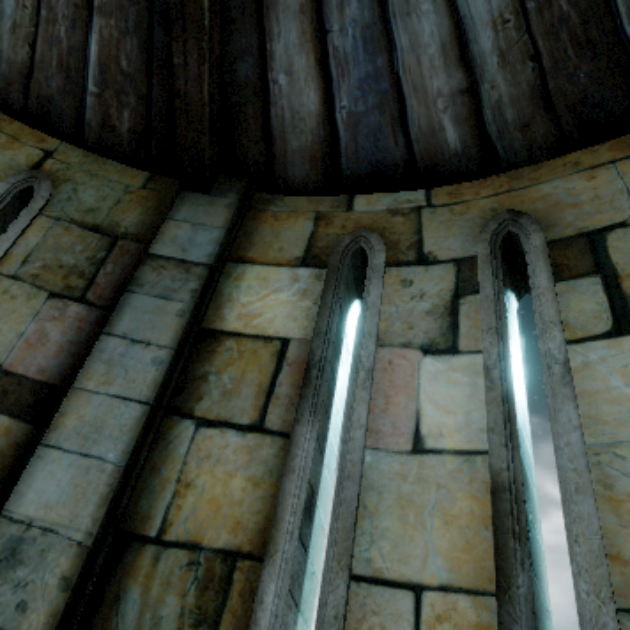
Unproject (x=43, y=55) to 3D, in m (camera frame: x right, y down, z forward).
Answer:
(-2.00, -1.92, 3.78)

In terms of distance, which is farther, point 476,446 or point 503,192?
point 503,192

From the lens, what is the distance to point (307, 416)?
2.98 meters

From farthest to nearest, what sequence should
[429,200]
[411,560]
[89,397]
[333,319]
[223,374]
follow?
[429,200]
[333,319]
[223,374]
[89,397]
[411,560]

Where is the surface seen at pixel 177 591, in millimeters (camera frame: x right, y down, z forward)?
(-605, 1180, 2479)

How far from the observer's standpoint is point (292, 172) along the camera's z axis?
4.25 metres

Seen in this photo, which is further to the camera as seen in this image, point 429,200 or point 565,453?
point 429,200

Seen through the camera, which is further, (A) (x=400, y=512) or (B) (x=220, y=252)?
(B) (x=220, y=252)

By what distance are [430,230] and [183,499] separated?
7.55 feet

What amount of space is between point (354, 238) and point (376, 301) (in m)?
0.65

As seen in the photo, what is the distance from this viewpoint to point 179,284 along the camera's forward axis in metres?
3.54

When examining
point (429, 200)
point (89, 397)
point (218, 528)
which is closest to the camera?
point (218, 528)

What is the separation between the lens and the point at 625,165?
11.7 feet

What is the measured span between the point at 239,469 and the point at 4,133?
10.8 feet

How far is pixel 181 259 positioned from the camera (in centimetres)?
369

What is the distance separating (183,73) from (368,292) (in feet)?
6.03

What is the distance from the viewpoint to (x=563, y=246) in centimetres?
337

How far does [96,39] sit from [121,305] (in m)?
1.92

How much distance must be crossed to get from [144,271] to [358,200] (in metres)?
1.69

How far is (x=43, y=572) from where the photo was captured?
2358 millimetres

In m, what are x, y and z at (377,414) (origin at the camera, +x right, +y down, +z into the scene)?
(0.29, 0.49, 2.97)

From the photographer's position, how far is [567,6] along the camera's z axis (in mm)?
3214

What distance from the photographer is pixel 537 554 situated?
8.59 ft
